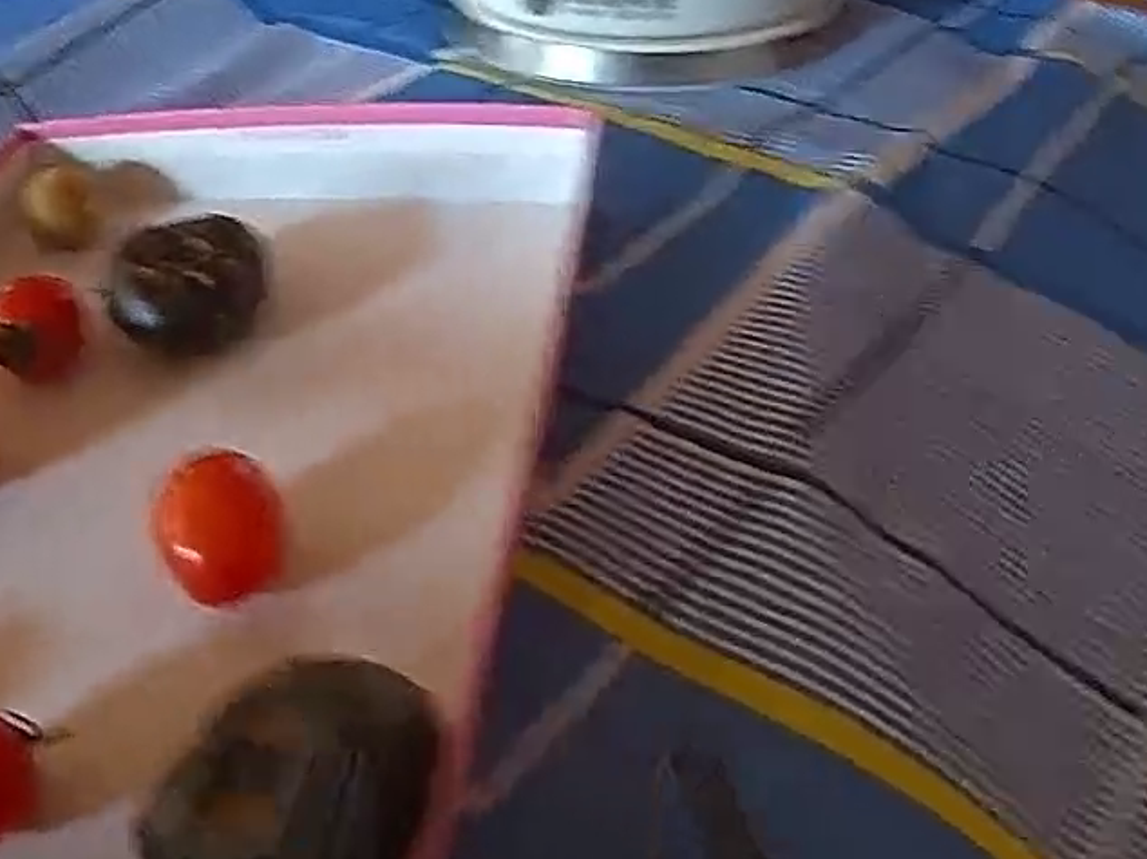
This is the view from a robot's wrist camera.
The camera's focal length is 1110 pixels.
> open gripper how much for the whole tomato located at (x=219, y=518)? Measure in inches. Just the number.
1.0
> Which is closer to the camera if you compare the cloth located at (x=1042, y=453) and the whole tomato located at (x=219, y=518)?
whole tomato
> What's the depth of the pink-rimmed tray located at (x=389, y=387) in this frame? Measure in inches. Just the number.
10.1
